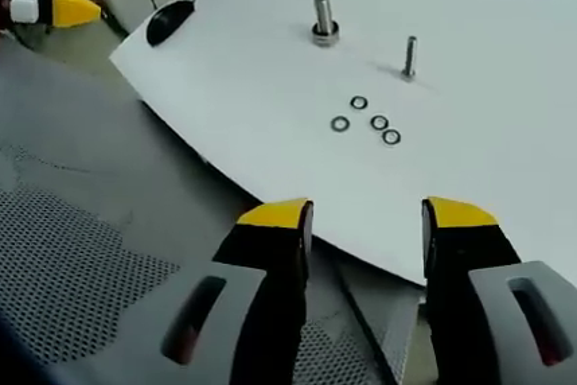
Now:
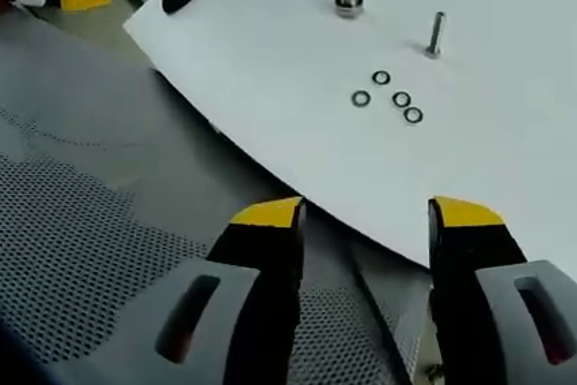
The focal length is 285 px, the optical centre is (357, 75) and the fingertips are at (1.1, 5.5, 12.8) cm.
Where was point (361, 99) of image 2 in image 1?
[340, 124]
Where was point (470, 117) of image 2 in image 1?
[447, 135]
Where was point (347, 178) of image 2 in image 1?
[331, 201]
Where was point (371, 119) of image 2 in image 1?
[351, 143]
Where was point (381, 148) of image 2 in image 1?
[362, 171]
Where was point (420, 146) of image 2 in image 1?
[400, 165]
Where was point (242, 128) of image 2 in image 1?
[226, 156]
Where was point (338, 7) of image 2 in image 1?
[315, 35]
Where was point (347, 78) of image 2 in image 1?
[326, 105]
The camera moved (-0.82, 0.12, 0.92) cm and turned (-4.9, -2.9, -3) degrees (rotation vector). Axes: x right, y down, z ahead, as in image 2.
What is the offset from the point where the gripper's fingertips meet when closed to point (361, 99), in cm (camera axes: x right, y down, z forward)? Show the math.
Match in image 1: (340, 124)
Lens distortion: small
Corrected for the turn = (340, 124) rotated by (4.9, 2.9, 3) degrees = (353, 99)
Parallax in x = 353 − 361 = -8 px, too small to triangulate
Depth ≈ 28.6 cm
Right of the camera = (x − centre x) × depth / focal length = (361 − 357) × 28.6 / 285 = 0.4 cm
Down from the camera = (y − centre y) × depth / focal length = (99 − 75) × 28.6 / 285 = 2.4 cm
From the fingertips = (right, down, depth) − fingertips = (0.4, 2.4, 28.6) − (1.1, 5.5, 12.8) = (-0.7, -3.1, 15.8) cm
If I closed now, would that point be between the fingertips? no
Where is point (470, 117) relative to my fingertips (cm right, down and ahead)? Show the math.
Match in image 1: (447, 135)
Lens distortion: too large to triangulate
Depth ≈ 26.4 cm
Right of the camera ≈ 11.2 cm
Down from the camera ≈ 4.2 cm
From the fingertips = (right, down, depth) − fingertips = (11.2, 4.2, 26.4) − (1.1, 5.5, 12.8) = (10.1, -1.3, 13.6) cm
If I closed now, would that point be between the fingertips? no
